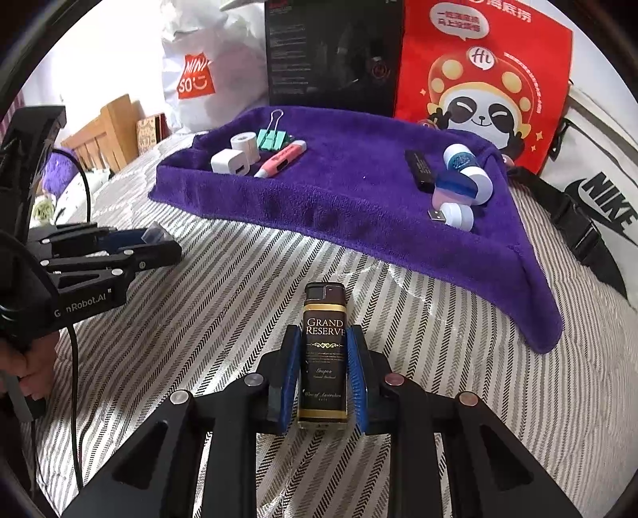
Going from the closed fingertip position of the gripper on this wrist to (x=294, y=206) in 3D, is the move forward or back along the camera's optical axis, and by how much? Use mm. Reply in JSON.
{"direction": "forward", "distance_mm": 27}

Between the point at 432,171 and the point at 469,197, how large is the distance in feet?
0.25

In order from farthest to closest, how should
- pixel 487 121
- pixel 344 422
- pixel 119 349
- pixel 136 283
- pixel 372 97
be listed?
pixel 372 97, pixel 487 121, pixel 136 283, pixel 119 349, pixel 344 422

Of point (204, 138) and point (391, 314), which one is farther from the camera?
point (204, 138)

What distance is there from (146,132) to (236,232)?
30.70 inches

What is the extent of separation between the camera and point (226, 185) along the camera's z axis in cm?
16.7

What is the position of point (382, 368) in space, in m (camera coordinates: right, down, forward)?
(0.022, 0.036, 0.084)

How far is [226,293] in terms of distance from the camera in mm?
146

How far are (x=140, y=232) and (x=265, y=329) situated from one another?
0.13m

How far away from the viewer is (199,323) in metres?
0.13

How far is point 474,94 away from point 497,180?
0.13 metres

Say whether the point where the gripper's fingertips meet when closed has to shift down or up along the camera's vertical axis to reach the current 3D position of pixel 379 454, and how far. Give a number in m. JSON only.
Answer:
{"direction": "down", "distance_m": 0.048}

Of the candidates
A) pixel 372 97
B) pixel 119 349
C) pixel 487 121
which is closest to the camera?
pixel 119 349

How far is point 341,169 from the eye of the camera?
0.754 feet

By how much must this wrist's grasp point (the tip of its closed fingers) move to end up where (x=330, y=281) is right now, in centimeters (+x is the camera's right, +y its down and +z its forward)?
(0.3, -3.0, 2.1)

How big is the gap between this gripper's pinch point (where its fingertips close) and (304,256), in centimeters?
5.9

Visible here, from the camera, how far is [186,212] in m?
0.20

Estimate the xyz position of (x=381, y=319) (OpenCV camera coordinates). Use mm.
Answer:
(32, 27, 134)

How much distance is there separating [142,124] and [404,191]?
877 mm

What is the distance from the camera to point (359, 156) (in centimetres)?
25.0

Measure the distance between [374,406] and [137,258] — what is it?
0.16 m

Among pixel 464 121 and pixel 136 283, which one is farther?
pixel 464 121

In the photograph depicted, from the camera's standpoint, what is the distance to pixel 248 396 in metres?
0.07

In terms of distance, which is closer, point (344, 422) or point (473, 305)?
point (344, 422)

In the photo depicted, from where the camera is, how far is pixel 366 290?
0.15 metres

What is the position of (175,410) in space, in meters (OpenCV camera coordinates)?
(-0.045, 0.042, 0.055)

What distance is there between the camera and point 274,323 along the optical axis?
13.3 centimetres
